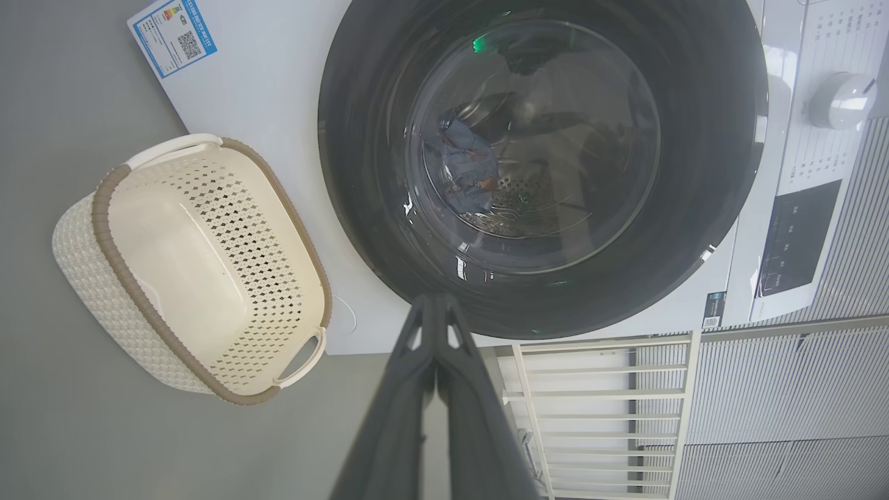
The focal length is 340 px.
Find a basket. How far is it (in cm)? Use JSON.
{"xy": [186, 257], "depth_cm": 43.9}
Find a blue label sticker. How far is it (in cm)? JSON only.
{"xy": [171, 30], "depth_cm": 38.5}
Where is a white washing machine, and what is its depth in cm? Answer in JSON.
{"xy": [560, 160], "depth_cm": 41.5}
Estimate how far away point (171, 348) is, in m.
0.280
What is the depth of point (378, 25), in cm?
32.2
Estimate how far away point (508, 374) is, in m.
1.653
